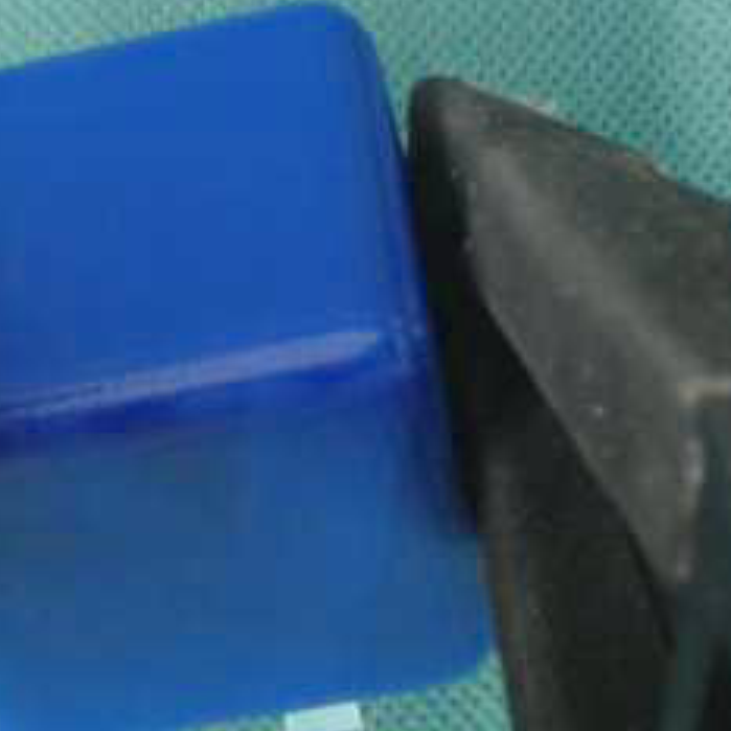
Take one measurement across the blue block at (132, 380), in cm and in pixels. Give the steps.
Real span ≈ 4.9 cm
Opposite edges: (67, 53), (203, 727)
Span in the image = √((203 − 67)² + (727 − 53)²) = 688 px
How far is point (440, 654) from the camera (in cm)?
14.1
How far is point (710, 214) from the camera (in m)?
0.12
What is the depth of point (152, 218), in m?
0.14
